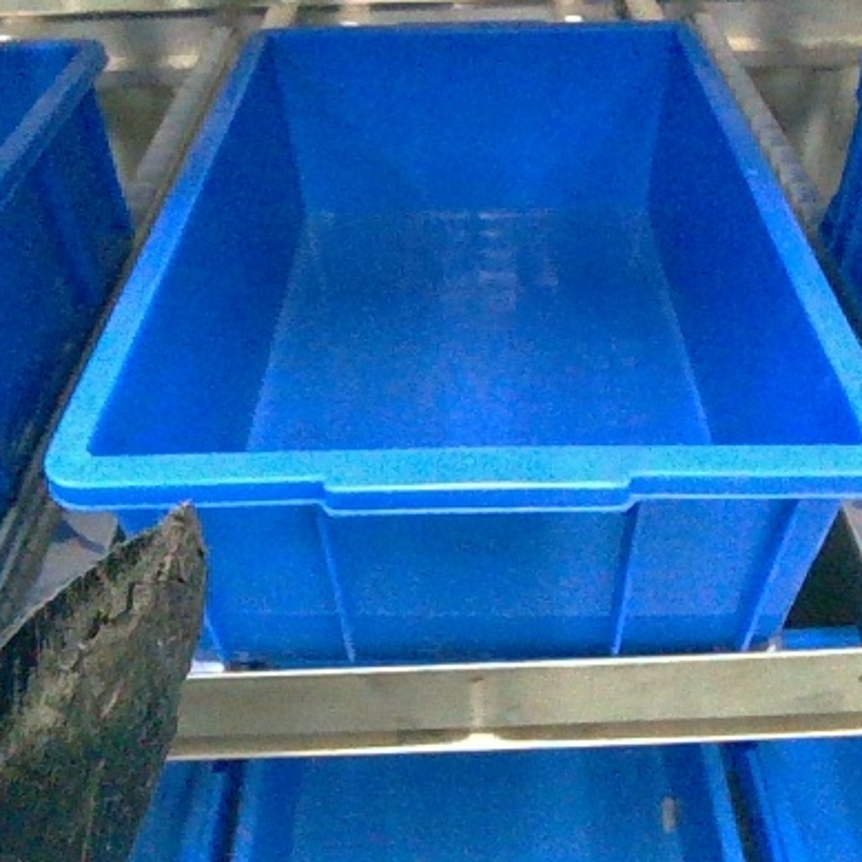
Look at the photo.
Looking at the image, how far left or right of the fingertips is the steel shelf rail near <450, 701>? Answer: left by 1.0 inches
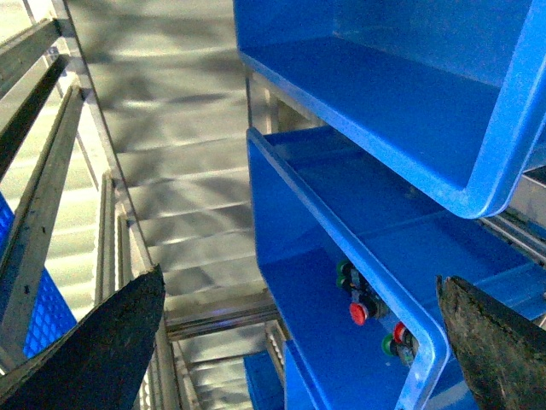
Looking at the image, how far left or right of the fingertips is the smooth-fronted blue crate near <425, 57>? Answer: right by 6.9 inches
